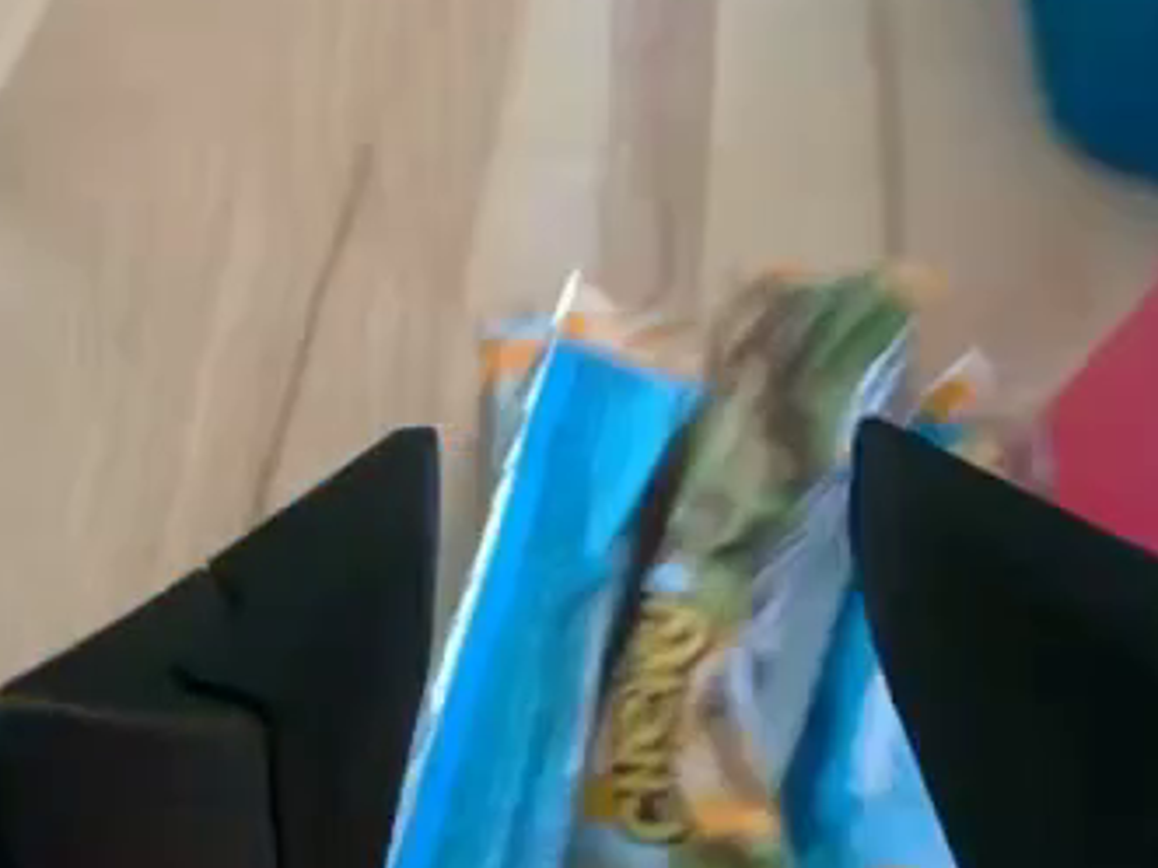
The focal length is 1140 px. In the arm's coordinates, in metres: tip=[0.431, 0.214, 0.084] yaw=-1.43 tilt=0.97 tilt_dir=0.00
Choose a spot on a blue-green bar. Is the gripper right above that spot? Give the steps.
Blue-green bar: at (683, 586)
Going straight down, the gripper lands at: (519, 649)
Error right in the picture ≈ 0.027 m
Error up in the picture ≈ 0.012 m
Picture right, in the arm's axes = (cos(yaw), sin(yaw)) = (cos(-1.43), sin(-1.43)) = (0.140, -0.990)
Picture up, in the arm's axes = (-sin(yaw), cos(yaw)) = (0.990, 0.140)
Move = error right × picture right + error up × picture up = 0.027 × (0.140, -0.990) + 0.012 × (0.990, 0.140) = (0.016, -0.025) m
Goal = tip + move = (0.431, 0.214) + (0.016, -0.025) = (0.447, 0.189) m
Length of the move = √(0.016² + (-0.025)²) = 0.030 m
Lined up (within 0.02 m)? 0.030 ≥ 0.02, so no
